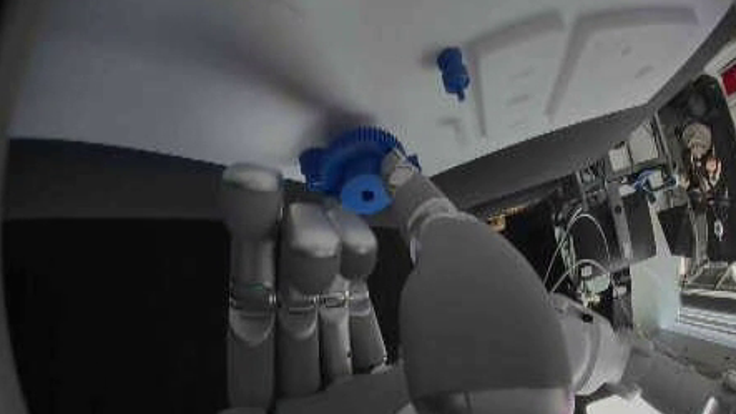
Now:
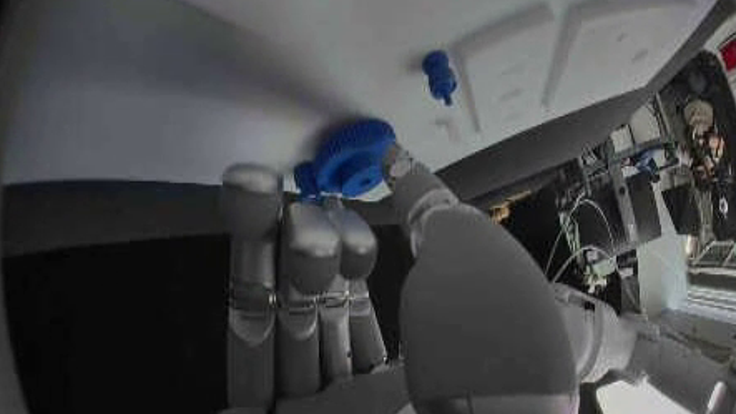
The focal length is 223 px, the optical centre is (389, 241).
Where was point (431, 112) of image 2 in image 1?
[440, 109]
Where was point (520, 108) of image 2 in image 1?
[526, 115]
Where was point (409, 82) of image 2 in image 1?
[421, 77]
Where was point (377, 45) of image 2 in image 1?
[397, 34]
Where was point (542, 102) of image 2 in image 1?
[547, 111]
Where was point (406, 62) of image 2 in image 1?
[418, 57]
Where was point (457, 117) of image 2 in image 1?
[466, 117]
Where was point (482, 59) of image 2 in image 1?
[495, 59]
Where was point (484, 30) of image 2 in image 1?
[498, 32]
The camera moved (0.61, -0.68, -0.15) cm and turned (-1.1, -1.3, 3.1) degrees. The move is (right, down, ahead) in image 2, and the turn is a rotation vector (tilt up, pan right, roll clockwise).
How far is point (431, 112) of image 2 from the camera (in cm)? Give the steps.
Match in image 1: (440, 109)
Lens distortion: too large to triangulate
Depth ≈ 14.4 cm
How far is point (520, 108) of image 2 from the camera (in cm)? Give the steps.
Match in image 1: (526, 115)
Lens distortion: too large to triangulate
Depth ≈ 15.7 cm
